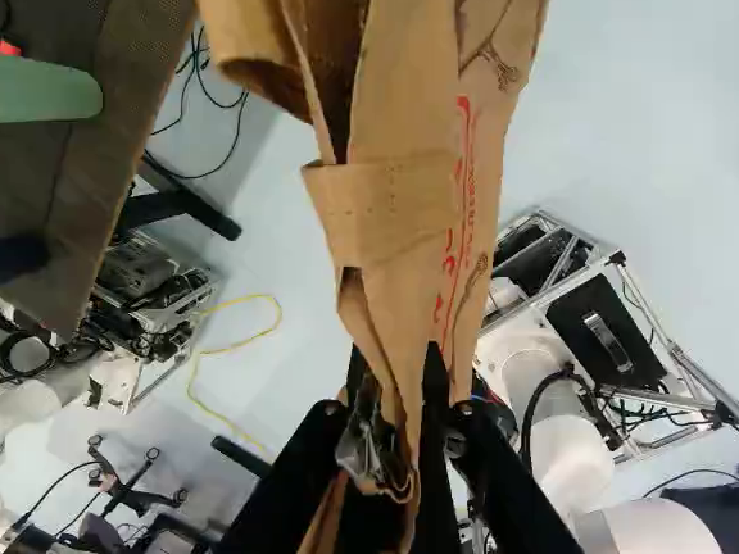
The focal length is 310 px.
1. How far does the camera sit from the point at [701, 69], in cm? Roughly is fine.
78 cm
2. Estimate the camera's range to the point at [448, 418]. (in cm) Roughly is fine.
12 cm
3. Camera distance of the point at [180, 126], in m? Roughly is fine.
1.16 m
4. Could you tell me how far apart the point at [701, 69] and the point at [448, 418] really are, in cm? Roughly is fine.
132 cm
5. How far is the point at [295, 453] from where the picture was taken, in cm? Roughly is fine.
11 cm
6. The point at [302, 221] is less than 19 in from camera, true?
No
